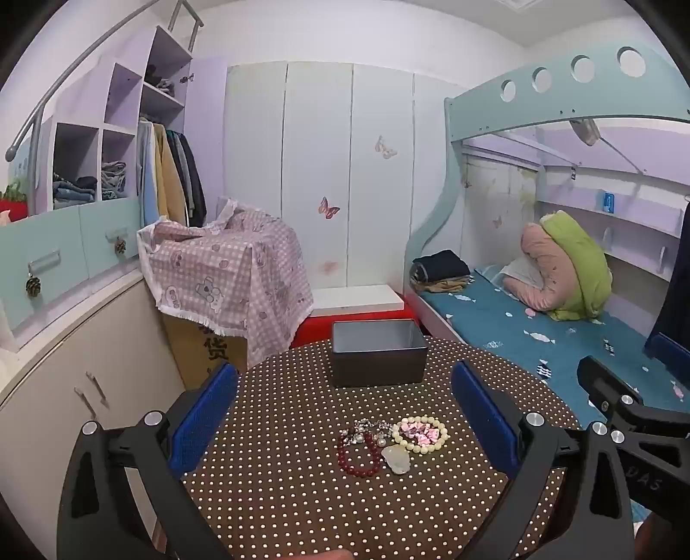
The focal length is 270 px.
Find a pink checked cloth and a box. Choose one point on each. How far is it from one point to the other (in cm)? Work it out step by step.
Pink checked cloth: pixel (233, 275), depth ~ 81.8 cm
Box: pixel (372, 353), depth ~ 37.5 cm
Difference across the image ~ 42.8 cm
Depth difference = 81.8 - 37.5 = 44.3 cm
Distance = sqrt(difference across the image**2 + depth difference**2) = sqrt(42.8**2 + 44.3**2) = 61.6 cm
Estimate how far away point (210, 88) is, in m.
1.091
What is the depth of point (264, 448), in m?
0.280
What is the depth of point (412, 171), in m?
1.540
